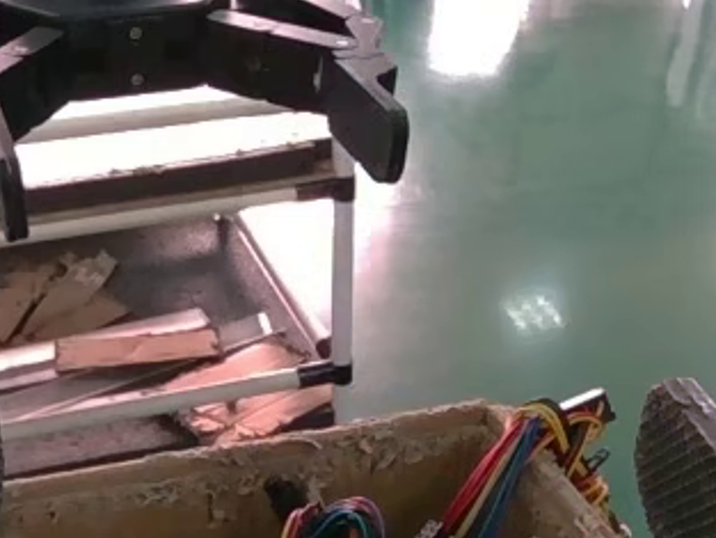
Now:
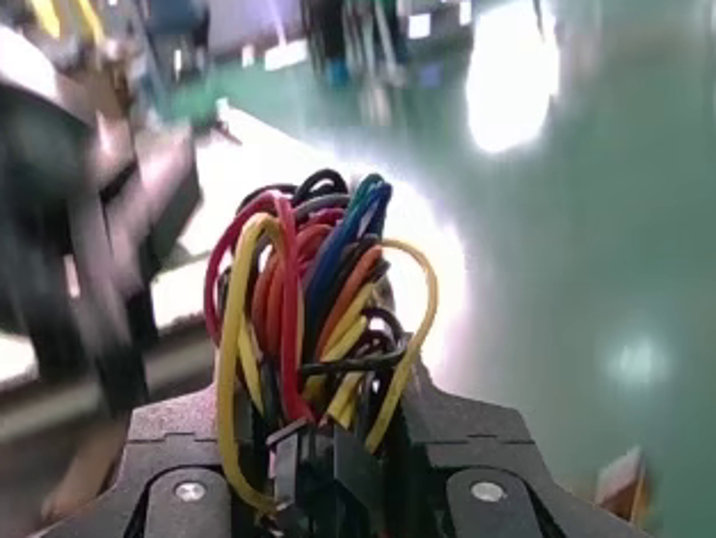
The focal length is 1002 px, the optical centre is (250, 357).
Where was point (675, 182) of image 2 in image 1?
[617, 143]
